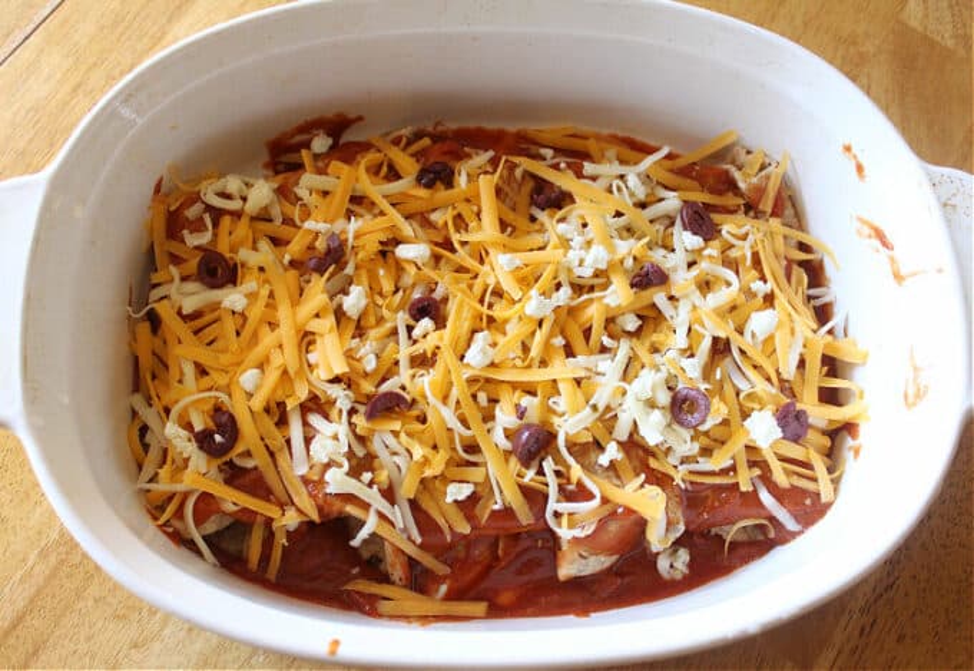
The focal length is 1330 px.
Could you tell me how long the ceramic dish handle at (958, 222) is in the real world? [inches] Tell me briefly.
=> It measures roughly 3.0 inches.
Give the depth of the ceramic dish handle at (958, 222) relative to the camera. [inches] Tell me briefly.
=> Approximately 17.1 inches.
